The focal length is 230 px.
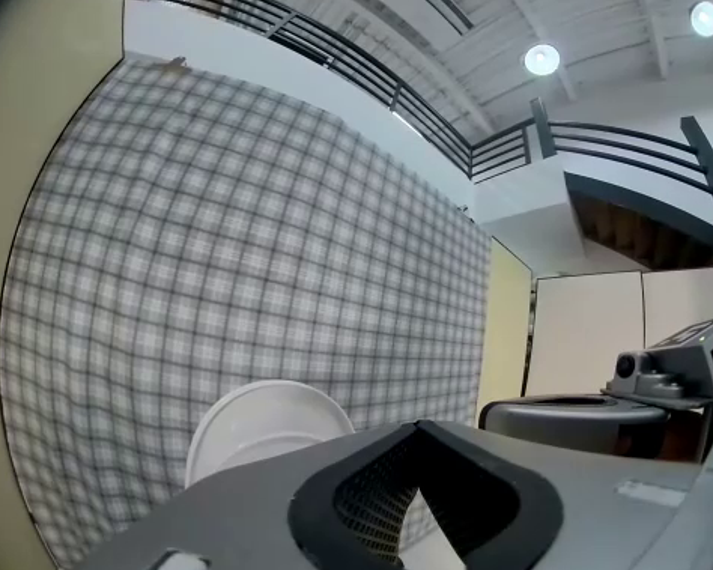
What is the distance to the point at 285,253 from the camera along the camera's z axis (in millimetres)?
614

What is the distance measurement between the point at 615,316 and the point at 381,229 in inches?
71.31

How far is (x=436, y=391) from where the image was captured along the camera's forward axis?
860 millimetres

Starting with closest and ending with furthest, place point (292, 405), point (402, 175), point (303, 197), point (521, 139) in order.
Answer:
point (292, 405) < point (303, 197) < point (402, 175) < point (521, 139)

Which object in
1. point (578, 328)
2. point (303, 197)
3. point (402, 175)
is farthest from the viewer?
point (578, 328)

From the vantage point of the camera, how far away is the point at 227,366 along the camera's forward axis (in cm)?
53.4

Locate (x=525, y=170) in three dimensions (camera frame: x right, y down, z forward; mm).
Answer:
(1689, -1252, 1839)

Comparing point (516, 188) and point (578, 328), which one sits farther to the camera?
point (516, 188)

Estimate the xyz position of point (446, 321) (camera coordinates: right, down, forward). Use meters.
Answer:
(0.377, 0.153, 0.905)

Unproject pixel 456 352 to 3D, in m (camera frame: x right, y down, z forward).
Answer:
(0.448, 0.309, 0.934)

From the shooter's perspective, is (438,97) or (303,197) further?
(438,97)

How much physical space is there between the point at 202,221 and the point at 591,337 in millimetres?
2240

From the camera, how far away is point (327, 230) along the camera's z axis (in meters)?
0.67

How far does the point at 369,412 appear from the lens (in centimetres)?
70.2

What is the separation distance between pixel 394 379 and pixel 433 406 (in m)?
0.28

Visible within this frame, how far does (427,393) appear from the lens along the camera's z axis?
0.84 m

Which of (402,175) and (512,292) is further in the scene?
(512,292)

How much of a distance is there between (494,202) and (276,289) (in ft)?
7.95

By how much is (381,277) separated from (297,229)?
0.996 ft

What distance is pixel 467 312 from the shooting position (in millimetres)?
979

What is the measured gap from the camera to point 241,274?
0.56 meters

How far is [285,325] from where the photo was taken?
602 mm

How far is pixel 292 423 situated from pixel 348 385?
0.29 metres
